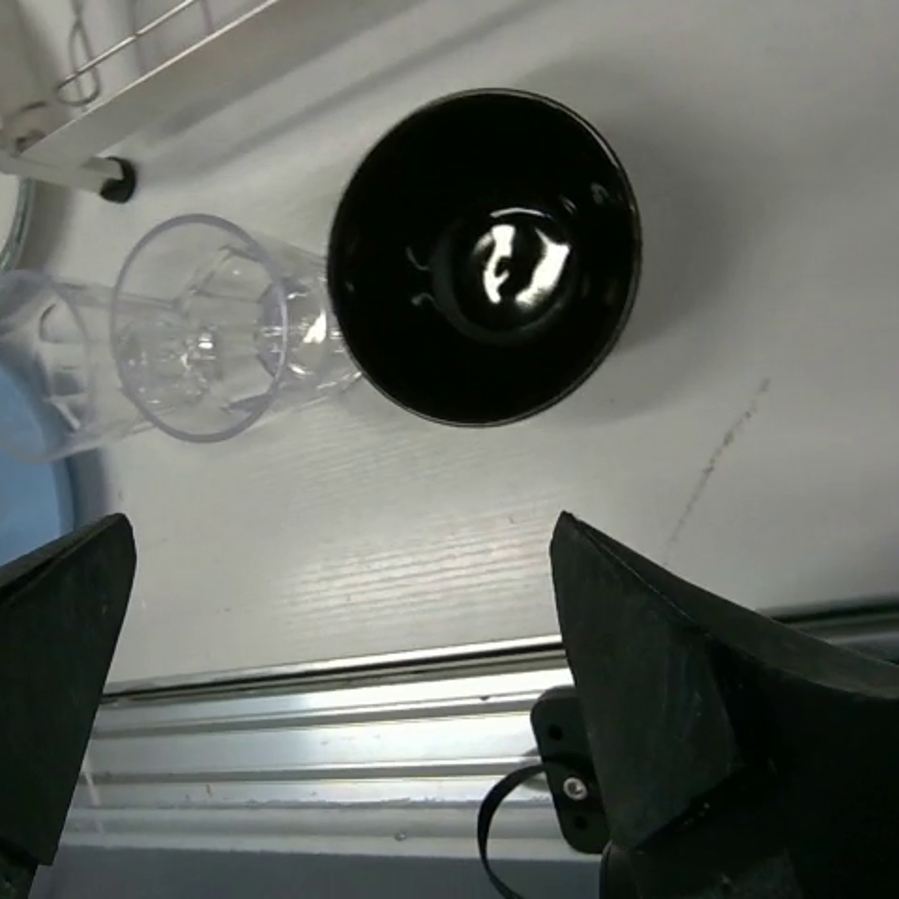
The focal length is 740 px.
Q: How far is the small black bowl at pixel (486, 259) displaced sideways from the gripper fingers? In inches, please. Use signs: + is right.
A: 2.1
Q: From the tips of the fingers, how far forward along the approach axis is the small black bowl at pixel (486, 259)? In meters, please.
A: 0.166
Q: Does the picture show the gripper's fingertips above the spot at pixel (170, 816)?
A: yes
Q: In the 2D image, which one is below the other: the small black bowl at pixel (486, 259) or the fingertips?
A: the fingertips
